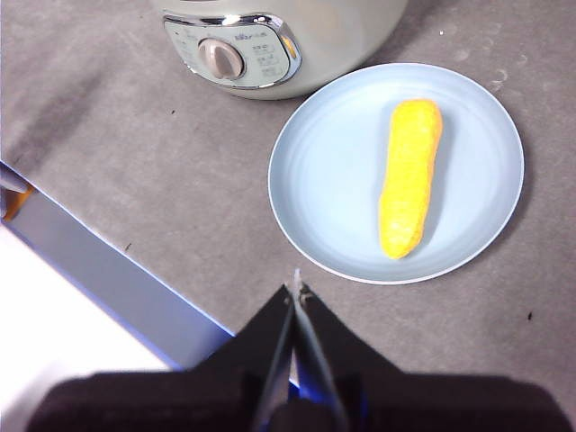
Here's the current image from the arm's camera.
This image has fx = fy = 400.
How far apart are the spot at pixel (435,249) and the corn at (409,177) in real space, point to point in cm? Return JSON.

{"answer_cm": 5.8}

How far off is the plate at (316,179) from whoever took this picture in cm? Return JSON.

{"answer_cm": 35.9}

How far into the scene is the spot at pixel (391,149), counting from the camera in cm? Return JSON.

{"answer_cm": 32.0}

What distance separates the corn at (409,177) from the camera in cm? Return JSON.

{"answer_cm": 30.4}

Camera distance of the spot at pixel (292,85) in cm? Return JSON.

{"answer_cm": 36.4}

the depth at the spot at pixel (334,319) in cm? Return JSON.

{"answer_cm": 10.3}

